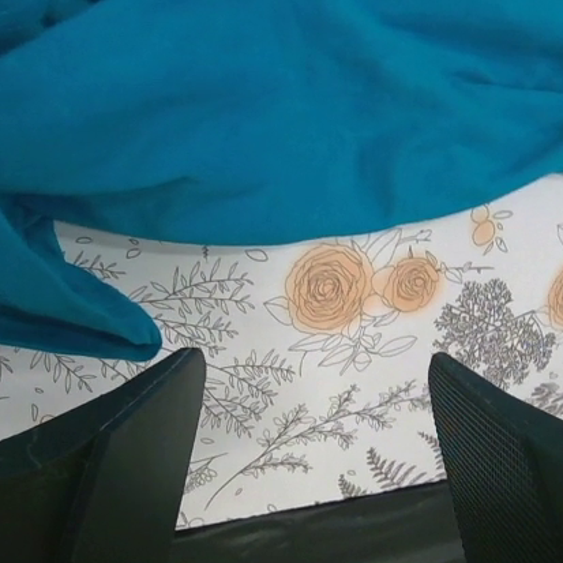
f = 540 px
- the teal shirt at 180,104 side-to-side offset (cm): left by 3.7
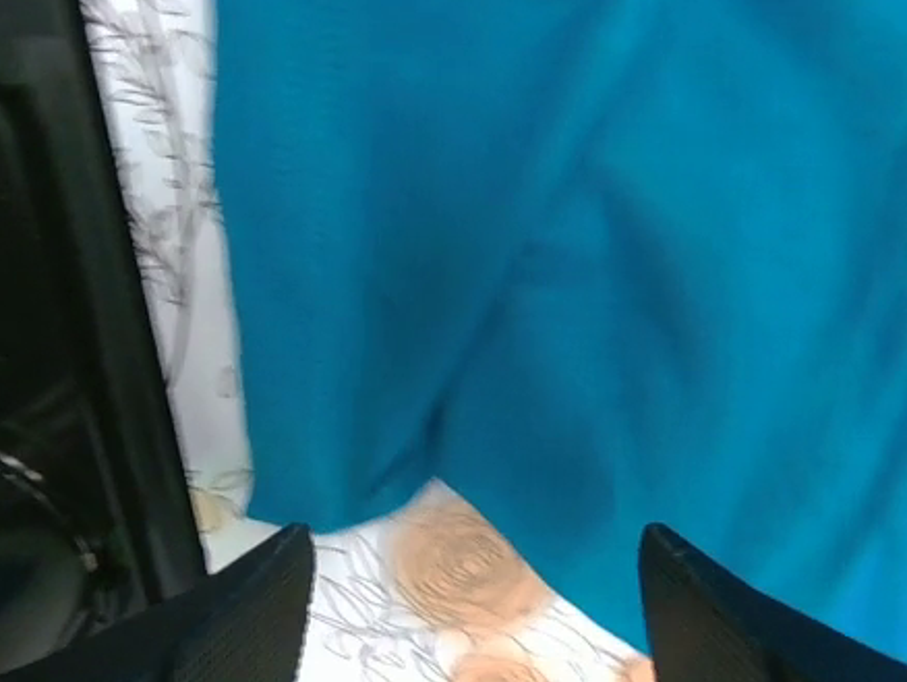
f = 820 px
- the cloth at 725,233 side-to-side offset (cm): right by 4.4
